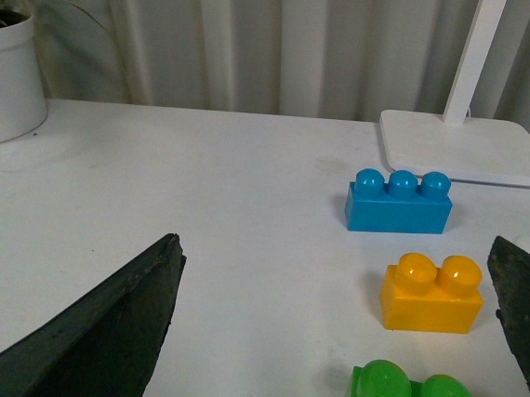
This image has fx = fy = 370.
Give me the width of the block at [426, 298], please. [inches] 2.7 in
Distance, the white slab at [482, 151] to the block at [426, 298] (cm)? 30.3 cm
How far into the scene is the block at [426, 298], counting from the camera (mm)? 256 mm
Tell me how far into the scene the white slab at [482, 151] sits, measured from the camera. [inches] 19.2 in
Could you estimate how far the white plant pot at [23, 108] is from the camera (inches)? 18.6 in
